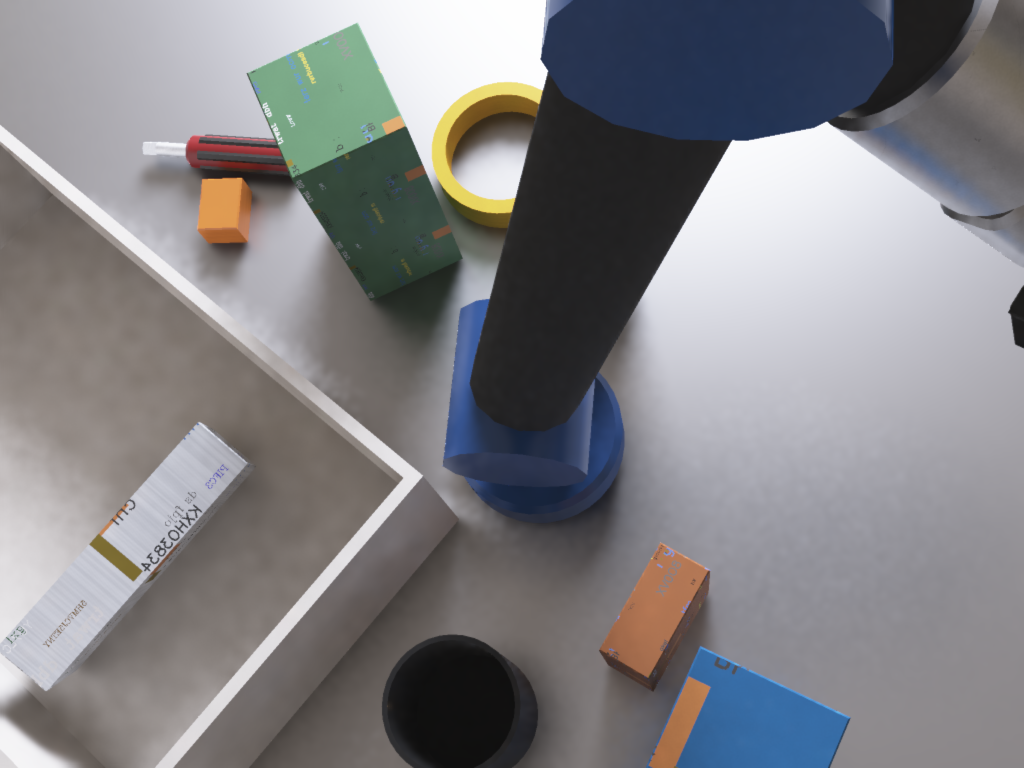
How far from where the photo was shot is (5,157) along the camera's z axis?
884 millimetres

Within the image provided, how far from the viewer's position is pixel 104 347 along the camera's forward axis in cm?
90.6

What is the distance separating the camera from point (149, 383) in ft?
2.94

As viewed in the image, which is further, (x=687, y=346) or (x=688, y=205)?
(x=687, y=346)

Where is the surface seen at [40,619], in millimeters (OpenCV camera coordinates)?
(-263, 132, 759)

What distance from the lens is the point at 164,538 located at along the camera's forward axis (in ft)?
2.53

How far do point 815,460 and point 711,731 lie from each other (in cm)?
28.0

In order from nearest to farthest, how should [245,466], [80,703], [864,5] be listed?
[864,5] < [245,466] < [80,703]

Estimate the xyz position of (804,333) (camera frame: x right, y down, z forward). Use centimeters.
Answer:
(18.3, -3.2, 85.1)

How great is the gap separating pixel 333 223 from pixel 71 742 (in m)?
0.35

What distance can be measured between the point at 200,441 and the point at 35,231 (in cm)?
26.0

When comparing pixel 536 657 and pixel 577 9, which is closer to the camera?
pixel 577 9

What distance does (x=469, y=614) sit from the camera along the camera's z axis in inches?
32.55

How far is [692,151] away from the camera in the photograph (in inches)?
15.24

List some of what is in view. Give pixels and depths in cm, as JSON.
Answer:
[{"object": "screwdriver", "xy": [225, 154], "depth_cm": 91.5}]

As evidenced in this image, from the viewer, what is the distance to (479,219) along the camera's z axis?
2.930 feet

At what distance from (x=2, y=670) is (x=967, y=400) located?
2.021 ft

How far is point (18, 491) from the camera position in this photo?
2.901 ft
